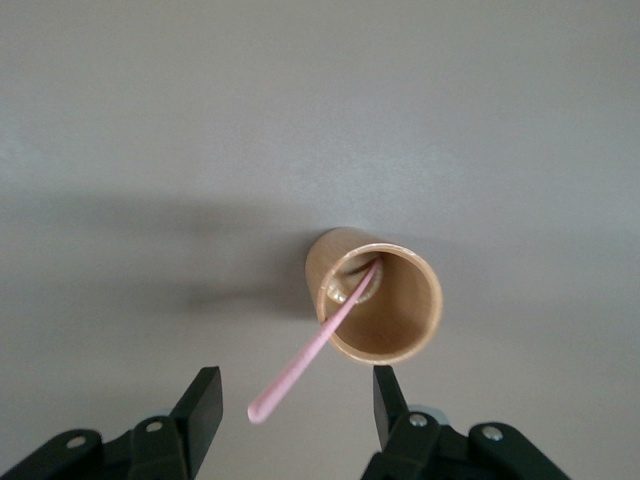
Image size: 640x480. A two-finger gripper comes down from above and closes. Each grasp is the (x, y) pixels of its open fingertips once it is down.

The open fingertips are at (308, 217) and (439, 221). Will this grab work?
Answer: No

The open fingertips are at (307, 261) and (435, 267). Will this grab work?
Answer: Yes

